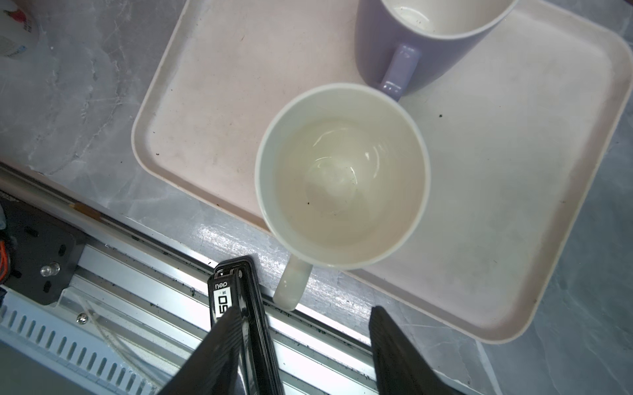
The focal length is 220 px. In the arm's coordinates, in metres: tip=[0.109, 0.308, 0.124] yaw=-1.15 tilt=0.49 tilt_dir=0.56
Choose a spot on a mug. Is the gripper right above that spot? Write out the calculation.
Mug: pixel (414, 36)
Where the gripper would land: (315, 251)
Offset right in the picture ≈ 0.057 m
Offset up in the picture ≈ 0.130 m
Picture right, in the arm's axes = (cos(yaw), sin(yaw)) = (cos(-1.15), sin(-1.15)) = (0.408, -0.913)
Picture up, in the arm's axes = (-sin(yaw), cos(yaw)) = (0.913, 0.408)
Move = offset right * picture right + offset up * picture up = 0.057 * (0.408, -0.913) + 0.130 * (0.913, 0.408) = (0.142, 0.001) m
Target = tip + move = (0.109, 0.308) + (0.142, 0.001) = (0.251, 0.309) m
Distance to move = sqrt(0.142^2 + 0.001^2) = 0.142 m
Lined up (within 0.02 m)? 0.142 >= 0.02, so no
